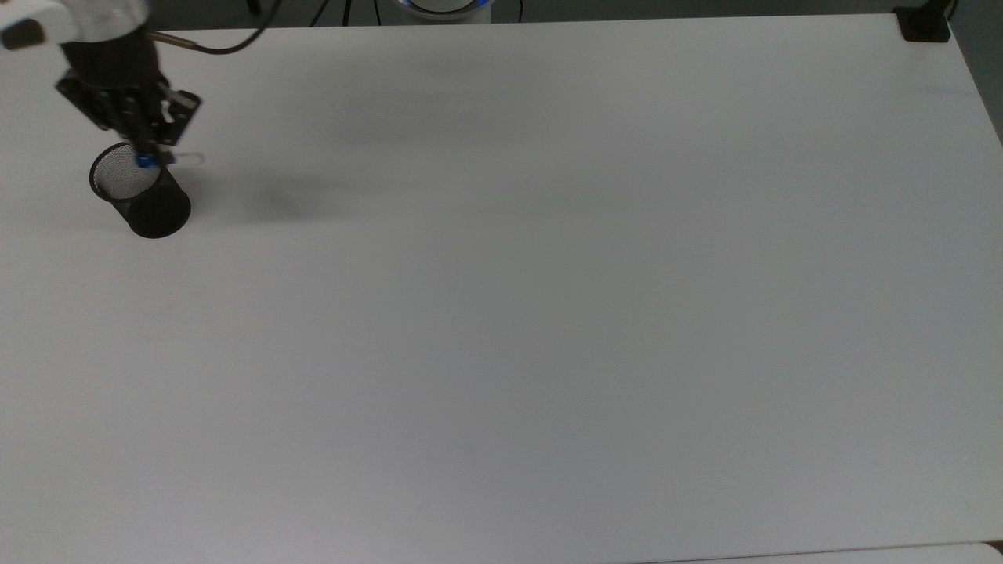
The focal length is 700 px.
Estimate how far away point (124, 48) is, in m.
0.584
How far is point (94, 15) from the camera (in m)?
0.542
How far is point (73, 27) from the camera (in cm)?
54.3
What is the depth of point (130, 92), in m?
0.639
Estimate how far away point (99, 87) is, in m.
0.604
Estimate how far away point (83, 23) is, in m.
0.543
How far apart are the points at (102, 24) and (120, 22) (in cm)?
1.4
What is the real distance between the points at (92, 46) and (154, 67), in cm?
5.6
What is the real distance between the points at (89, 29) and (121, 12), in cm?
2.8
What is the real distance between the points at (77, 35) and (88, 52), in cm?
2.3
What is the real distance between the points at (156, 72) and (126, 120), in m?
0.081
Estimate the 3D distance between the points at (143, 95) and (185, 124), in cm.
4.1
